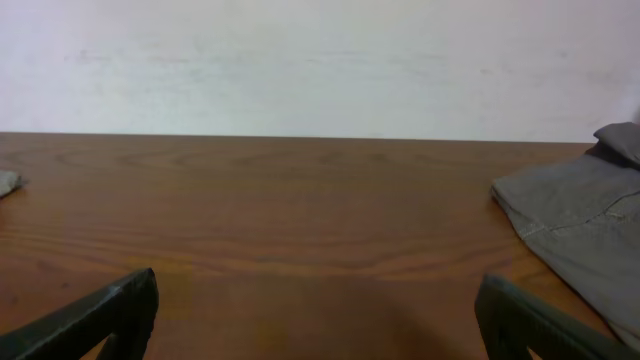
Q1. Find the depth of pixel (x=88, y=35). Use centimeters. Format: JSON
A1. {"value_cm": 54.2}

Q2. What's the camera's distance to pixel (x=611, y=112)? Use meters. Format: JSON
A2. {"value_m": 0.592}

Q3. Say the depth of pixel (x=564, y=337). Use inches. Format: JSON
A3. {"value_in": 2.5}

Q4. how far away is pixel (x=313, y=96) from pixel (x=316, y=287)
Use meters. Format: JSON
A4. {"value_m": 0.374}

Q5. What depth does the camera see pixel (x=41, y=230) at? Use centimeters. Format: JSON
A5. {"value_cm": 37.5}

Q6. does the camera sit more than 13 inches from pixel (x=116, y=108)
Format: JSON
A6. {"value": true}

